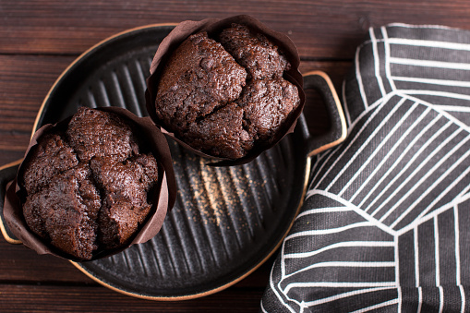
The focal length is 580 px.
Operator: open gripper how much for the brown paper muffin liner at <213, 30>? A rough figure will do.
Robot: 82 millimetres
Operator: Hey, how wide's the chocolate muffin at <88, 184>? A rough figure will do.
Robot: 78 millimetres
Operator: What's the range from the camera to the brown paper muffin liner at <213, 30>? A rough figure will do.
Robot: 339 millimetres
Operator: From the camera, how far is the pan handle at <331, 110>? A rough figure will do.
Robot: 351 millimetres
